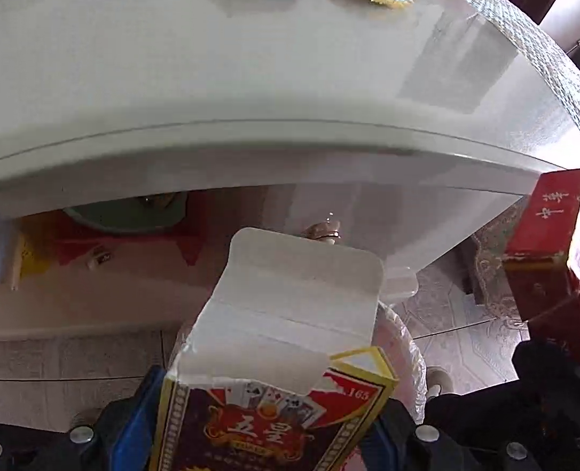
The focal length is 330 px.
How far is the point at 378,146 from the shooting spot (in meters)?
0.123

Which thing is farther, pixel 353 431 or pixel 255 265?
pixel 255 265

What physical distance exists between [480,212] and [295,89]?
27.6 cm

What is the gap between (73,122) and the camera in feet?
0.311

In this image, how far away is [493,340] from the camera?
0.616m

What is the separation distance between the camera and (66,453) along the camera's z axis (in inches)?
2.02

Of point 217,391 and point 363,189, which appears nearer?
point 217,391

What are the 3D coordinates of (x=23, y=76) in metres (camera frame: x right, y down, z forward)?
(-0.119, -0.083, 0.103)

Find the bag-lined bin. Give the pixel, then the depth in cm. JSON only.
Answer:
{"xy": [405, 353], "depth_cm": 30.0}

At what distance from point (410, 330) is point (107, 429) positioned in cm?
59.8

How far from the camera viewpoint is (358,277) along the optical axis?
0.391 feet

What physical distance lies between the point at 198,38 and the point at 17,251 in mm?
342

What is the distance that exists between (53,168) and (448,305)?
27.45 inches

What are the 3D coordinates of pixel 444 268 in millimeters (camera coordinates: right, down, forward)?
(339, 61, 662)

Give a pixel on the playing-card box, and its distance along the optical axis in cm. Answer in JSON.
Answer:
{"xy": [263, 439], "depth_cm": 8.0}

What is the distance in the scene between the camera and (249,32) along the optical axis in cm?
12.4

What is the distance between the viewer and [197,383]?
78 millimetres

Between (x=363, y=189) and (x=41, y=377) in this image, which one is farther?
(x=41, y=377)

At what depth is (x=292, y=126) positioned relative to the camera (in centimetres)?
11.3
